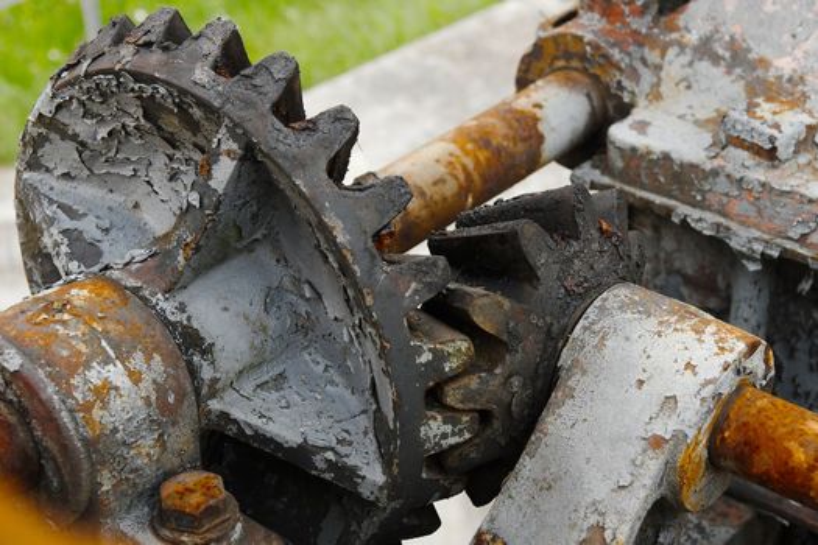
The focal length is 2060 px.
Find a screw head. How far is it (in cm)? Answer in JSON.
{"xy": [197, 503], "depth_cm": 141.6}
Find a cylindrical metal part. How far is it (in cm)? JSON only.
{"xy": [494, 154], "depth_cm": 182.5}
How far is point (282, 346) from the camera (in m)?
1.51
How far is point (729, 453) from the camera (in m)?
1.52
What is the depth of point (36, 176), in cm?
164.6
